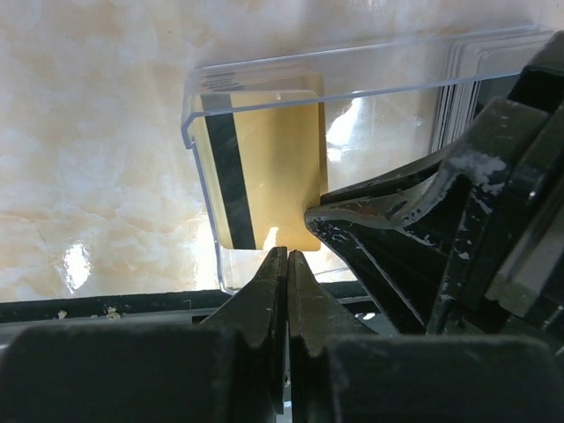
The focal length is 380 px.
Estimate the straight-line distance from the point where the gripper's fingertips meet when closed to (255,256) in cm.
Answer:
6.1

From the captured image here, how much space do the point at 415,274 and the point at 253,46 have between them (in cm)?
12.7

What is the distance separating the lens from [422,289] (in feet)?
0.44

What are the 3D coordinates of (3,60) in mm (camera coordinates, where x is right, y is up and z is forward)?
(-121, 66, 165)

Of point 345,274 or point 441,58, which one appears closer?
point 441,58

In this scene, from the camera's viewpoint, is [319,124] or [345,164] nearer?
[319,124]

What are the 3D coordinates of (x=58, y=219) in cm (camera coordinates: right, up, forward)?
(-12.7, -0.5, 21.5)

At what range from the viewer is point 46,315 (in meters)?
0.27

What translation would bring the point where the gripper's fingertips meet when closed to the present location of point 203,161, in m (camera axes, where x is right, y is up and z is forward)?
(-0.038, 0.042, 0.026)

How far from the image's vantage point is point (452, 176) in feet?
0.28

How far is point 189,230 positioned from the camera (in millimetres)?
237

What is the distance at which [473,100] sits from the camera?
201 mm

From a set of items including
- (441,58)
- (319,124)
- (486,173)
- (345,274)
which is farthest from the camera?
(345,274)

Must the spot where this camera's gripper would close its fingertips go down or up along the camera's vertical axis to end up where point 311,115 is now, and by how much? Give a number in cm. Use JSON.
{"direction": "up", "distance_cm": 6.0}

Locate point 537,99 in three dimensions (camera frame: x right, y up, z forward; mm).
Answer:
(60, 26, 88)

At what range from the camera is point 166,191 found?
0.22m

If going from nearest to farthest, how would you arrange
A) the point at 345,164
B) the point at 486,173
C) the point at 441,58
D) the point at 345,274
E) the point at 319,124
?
the point at 486,173 → the point at 319,124 → the point at 441,58 → the point at 345,164 → the point at 345,274

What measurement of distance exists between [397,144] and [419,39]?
0.198ft

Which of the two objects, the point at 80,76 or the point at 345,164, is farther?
the point at 345,164

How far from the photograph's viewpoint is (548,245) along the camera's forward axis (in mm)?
76

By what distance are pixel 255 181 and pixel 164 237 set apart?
3.51 inches

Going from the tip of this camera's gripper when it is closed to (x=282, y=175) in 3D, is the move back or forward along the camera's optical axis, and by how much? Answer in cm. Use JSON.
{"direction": "forward", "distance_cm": 2.6}

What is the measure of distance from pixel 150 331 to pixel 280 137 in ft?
0.46

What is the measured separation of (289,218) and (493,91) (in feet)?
0.41

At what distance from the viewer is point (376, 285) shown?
15.7cm

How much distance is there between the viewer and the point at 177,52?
17.7 centimetres

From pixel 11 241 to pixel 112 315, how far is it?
9.5cm
